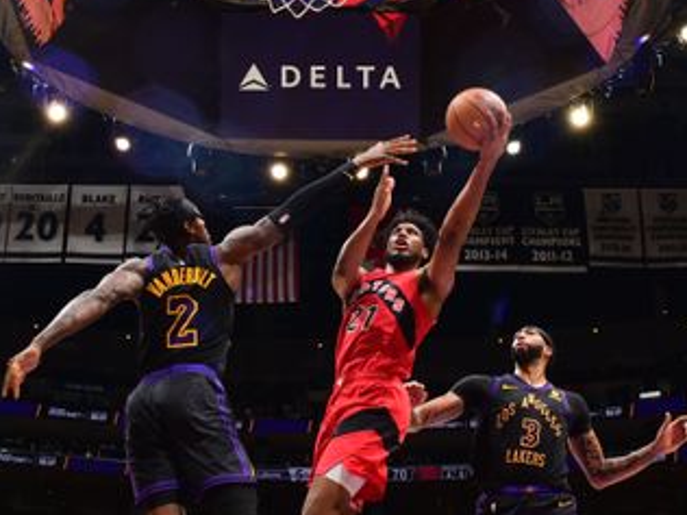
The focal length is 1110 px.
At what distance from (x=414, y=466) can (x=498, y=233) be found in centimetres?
1320

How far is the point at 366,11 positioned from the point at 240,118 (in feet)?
5.70

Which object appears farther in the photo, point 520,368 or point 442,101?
point 442,101

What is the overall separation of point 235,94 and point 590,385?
26087 millimetres

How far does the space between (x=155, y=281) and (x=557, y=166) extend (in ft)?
81.6

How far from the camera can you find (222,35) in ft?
35.8

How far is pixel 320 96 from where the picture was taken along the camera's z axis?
1062 centimetres

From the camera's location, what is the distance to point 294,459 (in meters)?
34.2

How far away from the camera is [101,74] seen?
1025 centimetres

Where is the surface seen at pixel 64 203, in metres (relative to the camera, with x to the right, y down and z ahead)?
(-5.74, -1.11, 22.55)

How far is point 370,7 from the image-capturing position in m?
11.1

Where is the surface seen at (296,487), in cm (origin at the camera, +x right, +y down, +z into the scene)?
(-147, 721, 3423)

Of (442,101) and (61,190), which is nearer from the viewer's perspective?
(442,101)

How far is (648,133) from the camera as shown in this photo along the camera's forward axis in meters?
27.2

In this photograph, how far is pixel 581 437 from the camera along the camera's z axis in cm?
591

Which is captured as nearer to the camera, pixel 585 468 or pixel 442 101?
pixel 585 468

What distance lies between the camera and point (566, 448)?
5.81 metres

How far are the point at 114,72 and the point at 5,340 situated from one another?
2624 cm

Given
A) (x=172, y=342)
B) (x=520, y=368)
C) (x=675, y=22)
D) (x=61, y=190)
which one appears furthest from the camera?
(x=61, y=190)

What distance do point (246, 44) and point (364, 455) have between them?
676 centimetres

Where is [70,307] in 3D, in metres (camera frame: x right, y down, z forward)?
(-1.16, 0.21, 4.64)

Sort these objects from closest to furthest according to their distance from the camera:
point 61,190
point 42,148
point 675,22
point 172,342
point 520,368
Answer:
1. point 172,342
2. point 520,368
3. point 675,22
4. point 61,190
5. point 42,148

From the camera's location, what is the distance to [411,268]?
543 cm
